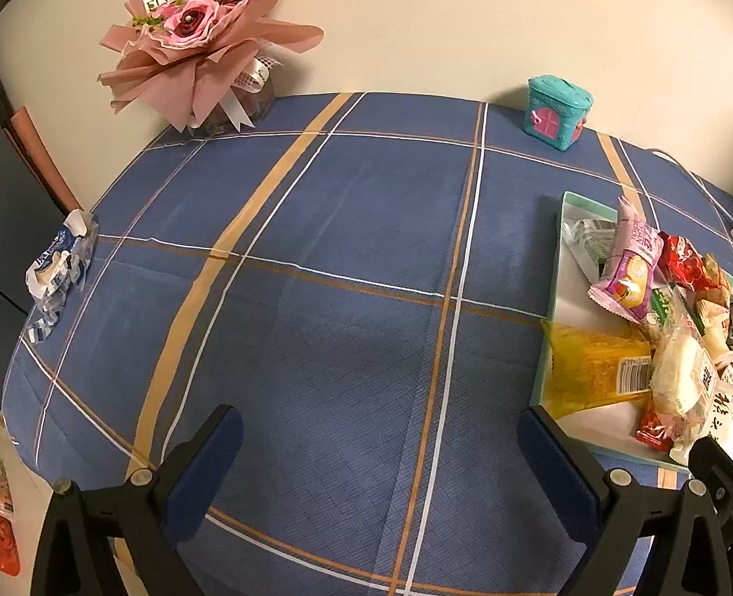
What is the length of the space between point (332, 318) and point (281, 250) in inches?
3.70

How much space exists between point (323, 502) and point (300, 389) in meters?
0.082

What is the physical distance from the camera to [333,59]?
443 millimetres

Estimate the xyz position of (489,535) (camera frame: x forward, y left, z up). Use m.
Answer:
(0.155, -0.078, -0.151)

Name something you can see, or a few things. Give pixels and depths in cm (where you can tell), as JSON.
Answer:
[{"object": "crumpled blue-white wrapper", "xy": [60, 268]}, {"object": "pink bouquet", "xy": [200, 30]}, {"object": "teal toy house", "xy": [557, 109], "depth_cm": 31.1}, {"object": "box", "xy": [557, 297]}]

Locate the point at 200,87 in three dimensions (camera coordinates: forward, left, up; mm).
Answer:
(344, 237, 300)

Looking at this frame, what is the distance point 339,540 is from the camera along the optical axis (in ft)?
0.542

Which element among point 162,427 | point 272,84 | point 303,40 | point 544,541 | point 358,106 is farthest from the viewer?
point 272,84

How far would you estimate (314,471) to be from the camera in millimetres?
193

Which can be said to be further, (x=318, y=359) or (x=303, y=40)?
(x=303, y=40)

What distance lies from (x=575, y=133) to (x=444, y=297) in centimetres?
32.8

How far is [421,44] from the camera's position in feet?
1.271

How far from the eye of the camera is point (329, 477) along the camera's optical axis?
0.190 m

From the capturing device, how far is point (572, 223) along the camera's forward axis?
26.1 centimetres

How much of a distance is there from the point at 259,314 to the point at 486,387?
0.618 ft

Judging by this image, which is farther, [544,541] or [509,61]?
[509,61]

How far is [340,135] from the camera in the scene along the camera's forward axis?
0.403 meters

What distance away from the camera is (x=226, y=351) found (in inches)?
9.79
